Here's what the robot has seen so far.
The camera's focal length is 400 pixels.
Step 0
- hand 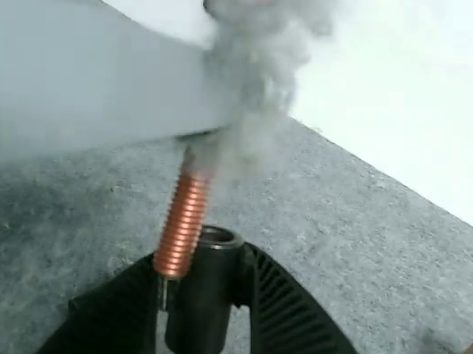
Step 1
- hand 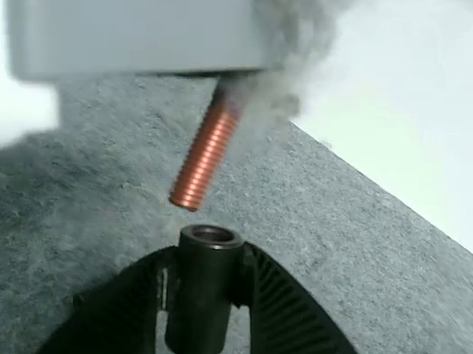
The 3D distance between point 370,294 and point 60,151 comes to 0.253 m.
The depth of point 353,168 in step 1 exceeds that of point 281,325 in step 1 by 0.373 m.
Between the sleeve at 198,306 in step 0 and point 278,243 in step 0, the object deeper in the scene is point 278,243 in step 0.
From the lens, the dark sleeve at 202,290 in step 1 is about 0.118 m away.
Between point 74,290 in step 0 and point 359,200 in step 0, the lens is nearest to point 74,290 in step 0.
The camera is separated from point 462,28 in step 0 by 0.367 m.
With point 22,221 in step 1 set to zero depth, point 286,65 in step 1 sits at -0.129 m.
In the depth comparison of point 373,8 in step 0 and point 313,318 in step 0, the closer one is point 313,318 in step 0.
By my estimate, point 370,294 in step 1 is 0.306 m from the camera.
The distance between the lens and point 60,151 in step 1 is 0.291 m.
